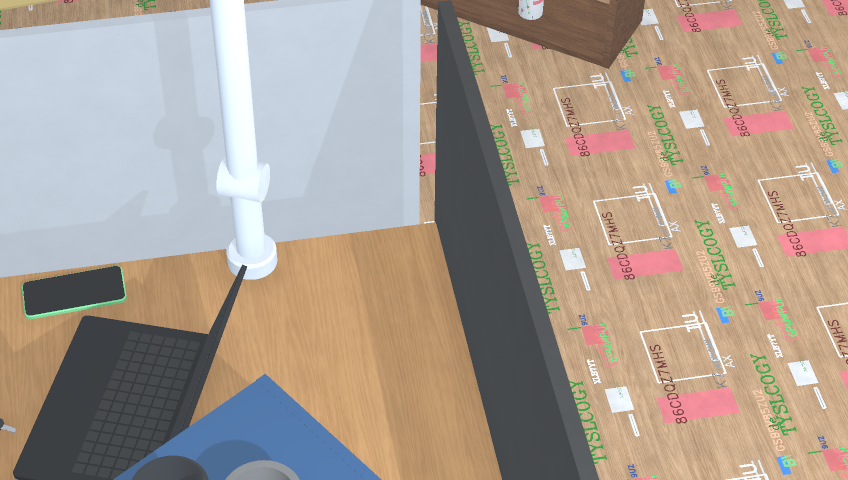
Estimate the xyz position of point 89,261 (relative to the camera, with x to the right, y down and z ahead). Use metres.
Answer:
(-0.611, 0.039, 2.863)

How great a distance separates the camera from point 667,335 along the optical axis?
10.742 feet

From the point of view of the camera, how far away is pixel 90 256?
112.38 inches

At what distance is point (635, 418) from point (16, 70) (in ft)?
4.551

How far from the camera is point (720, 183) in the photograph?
11.750ft

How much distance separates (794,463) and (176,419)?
1341mm

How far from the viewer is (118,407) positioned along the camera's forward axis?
7.534 ft

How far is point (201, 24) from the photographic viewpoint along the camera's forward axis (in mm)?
2517

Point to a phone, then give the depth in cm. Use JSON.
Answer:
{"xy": [73, 292], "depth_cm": 245.4}

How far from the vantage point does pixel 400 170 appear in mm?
2838

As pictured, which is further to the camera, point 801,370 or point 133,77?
point 801,370

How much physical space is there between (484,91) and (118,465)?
70.91 inches

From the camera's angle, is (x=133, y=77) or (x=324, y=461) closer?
(x=324, y=461)

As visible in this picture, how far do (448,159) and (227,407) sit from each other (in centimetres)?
59.3

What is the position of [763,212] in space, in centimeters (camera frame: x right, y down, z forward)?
(76.2, -6.2, 351.9)

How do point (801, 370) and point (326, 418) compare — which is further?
point (801, 370)

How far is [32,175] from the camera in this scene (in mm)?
2686

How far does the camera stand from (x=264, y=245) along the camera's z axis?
2473 millimetres
